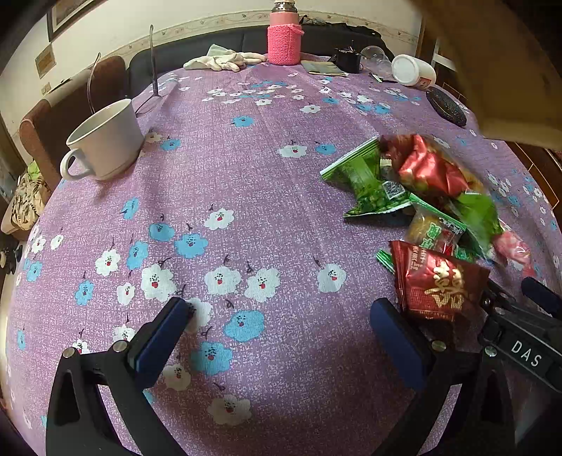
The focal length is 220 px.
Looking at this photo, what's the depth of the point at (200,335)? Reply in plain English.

The point at (200,335) sits about 0.102 meters away.

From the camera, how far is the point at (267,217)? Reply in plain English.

Roughly 0.146 meters.

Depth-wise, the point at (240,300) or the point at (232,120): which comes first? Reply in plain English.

The point at (240,300) is closest.

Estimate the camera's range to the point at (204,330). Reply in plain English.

About 0.104 meters.

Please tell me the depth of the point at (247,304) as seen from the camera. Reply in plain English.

0.114 meters.

